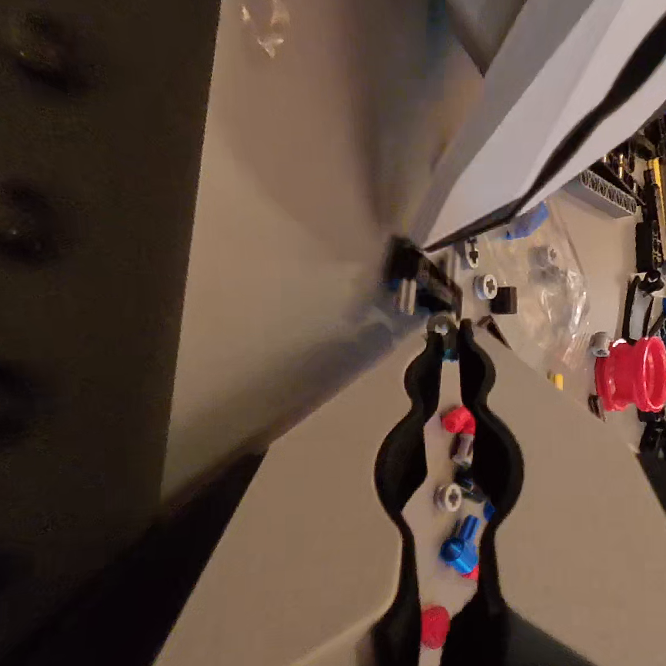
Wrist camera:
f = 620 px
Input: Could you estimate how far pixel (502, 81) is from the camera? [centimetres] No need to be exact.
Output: Around 12 cm.
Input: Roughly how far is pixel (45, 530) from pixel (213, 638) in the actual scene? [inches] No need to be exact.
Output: 1 in or so.
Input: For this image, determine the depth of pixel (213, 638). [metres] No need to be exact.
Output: Roughly 0.07 m from the viewpoint.
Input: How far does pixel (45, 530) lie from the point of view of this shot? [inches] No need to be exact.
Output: Roughly 3 in.
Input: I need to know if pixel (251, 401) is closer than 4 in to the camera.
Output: nope
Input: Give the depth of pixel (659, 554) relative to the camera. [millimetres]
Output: I'd estimate 69 mm.
